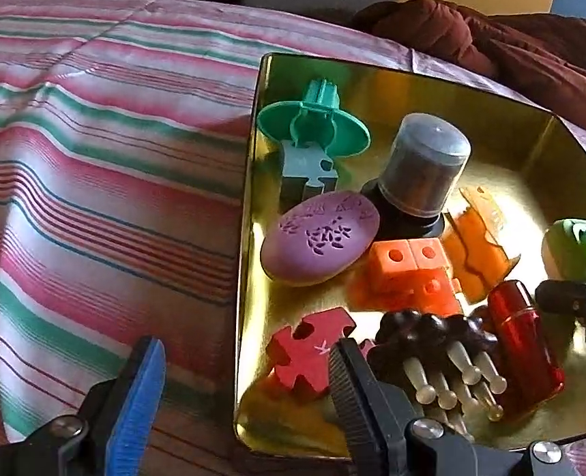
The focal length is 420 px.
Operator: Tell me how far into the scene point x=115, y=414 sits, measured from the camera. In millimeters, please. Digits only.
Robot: 74
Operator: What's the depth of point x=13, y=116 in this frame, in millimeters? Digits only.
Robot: 278
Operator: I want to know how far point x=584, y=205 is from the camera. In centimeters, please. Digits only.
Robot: 29
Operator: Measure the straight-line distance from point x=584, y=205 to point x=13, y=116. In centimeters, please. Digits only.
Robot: 48
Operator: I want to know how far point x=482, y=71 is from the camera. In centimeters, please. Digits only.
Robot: 48
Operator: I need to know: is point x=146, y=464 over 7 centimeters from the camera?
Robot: Yep
